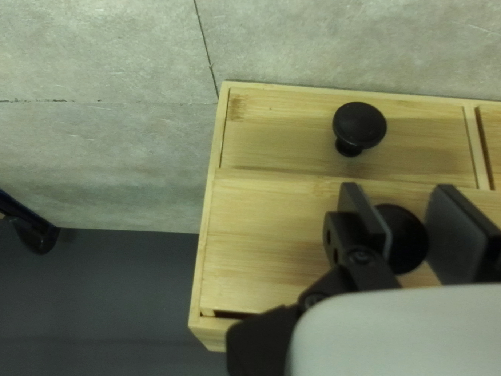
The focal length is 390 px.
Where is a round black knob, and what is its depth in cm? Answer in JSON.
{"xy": [405, 240], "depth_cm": 16.2}
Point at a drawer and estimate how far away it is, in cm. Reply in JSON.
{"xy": [270, 240], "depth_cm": 18.7}
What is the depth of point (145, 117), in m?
0.316
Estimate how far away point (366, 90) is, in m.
0.266
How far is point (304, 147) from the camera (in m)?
0.241
